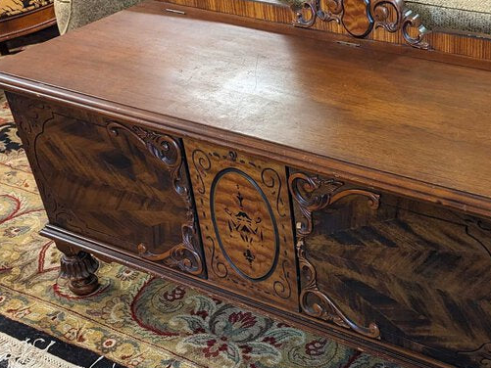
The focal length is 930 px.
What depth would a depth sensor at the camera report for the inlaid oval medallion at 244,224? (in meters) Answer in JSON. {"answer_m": 1.71}
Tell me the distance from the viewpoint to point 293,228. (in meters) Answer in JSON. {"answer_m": 1.66}
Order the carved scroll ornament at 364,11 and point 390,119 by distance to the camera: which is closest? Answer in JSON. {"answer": "point 390,119"}
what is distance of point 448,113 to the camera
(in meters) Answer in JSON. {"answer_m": 1.61}
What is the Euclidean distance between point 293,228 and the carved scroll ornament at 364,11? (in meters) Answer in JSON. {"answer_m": 0.48}
